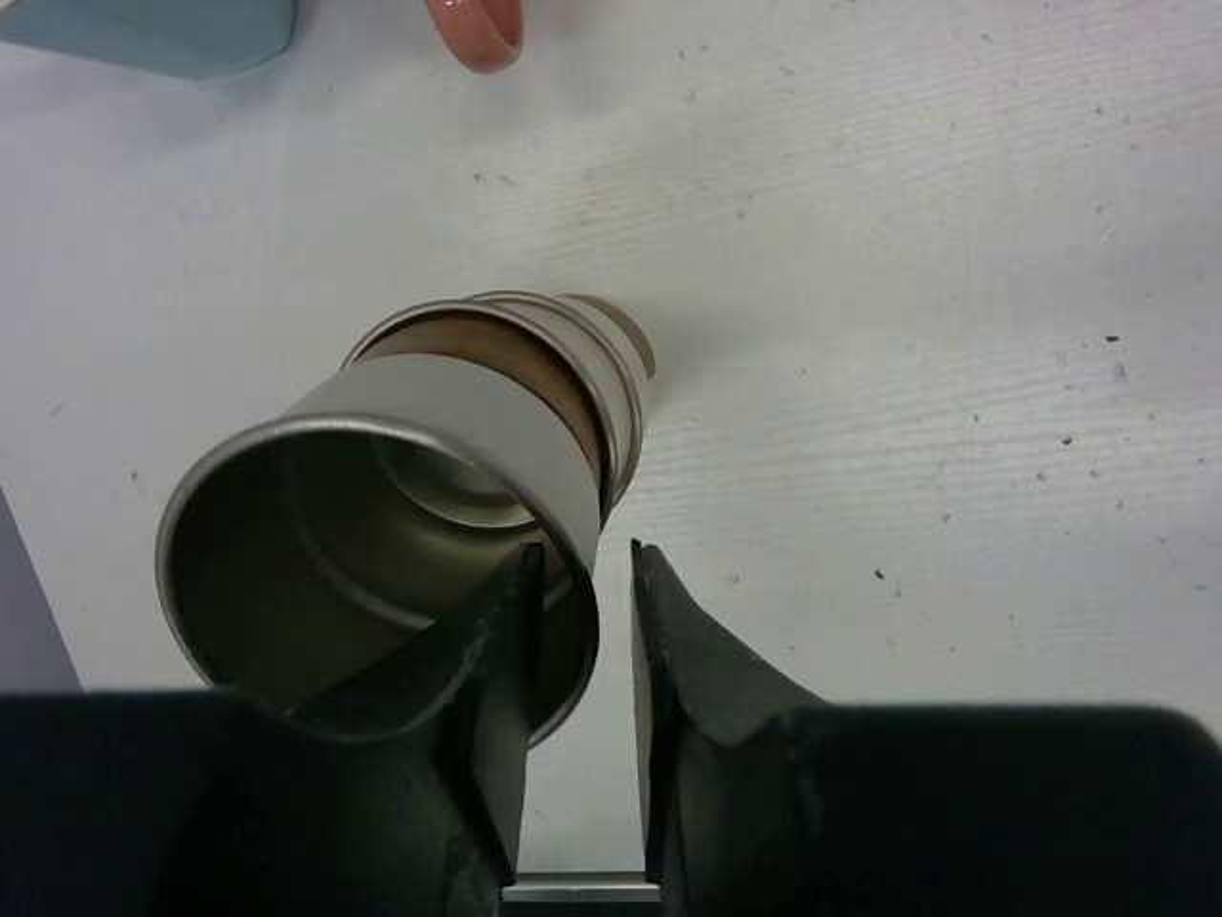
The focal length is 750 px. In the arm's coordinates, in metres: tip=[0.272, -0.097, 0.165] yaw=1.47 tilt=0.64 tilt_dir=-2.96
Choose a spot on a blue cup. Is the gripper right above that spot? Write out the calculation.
Blue cup: at (193, 39)
Where the gripper would land: (582, 587)
Offset right in the picture ≈ -0.153 m
Offset up in the picture ≈ 0.135 m
Picture right, in the arm's axes = (cos(yaw), sin(yaw)) = (cos(1.47), sin(1.47)) = (0.101, 0.995)
Picture up, in the arm's axes = (-sin(yaw), cos(yaw)) = (-0.995, 0.101)
Move = offset right × picture right + offset up × picture up = -0.153 × (0.101, 0.995) + 0.135 × (-0.995, 0.101) = (-0.150, -0.139) m
Goal = tip + move = (0.272, -0.097) + (-0.150, -0.139) = (0.122, -0.236) m
Length of the move = √((-0.150)² + (-0.139)²) = 0.205 m
Lined up (within 0.02 m)? 0.205 ≥ 0.02, so no
